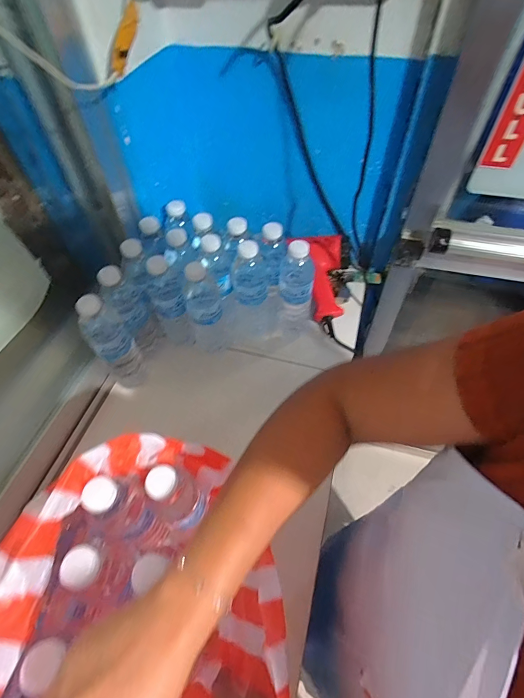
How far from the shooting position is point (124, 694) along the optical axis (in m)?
0.225

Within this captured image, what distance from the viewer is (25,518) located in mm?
333

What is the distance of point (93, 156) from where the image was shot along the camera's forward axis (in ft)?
1.704

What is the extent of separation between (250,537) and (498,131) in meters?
0.663

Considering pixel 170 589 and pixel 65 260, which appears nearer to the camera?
pixel 170 589

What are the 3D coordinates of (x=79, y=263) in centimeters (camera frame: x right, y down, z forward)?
(-38.6, -18.1, 74.9)

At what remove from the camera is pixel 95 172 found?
53.8cm

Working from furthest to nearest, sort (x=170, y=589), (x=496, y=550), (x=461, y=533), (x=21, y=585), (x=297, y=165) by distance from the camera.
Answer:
(x=297, y=165)
(x=21, y=585)
(x=170, y=589)
(x=461, y=533)
(x=496, y=550)

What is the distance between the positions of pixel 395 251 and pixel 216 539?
0.613 metres

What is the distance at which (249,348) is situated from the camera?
700mm

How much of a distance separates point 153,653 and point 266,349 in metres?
0.512

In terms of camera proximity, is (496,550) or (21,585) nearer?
(496,550)

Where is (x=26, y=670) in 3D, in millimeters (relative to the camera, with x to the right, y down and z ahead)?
(-184, 252, 277)

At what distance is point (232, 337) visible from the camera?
0.698m

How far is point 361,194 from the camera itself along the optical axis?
0.708 m

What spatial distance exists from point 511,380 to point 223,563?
235 millimetres

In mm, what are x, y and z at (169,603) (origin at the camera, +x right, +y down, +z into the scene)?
(-66, 180, 250)

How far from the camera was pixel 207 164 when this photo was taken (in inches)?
28.82

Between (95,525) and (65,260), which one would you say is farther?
(65,260)

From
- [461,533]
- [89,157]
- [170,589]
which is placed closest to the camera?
[461,533]

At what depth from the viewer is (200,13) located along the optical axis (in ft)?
1.807

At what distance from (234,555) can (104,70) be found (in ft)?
1.973

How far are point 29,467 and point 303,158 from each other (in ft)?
2.331
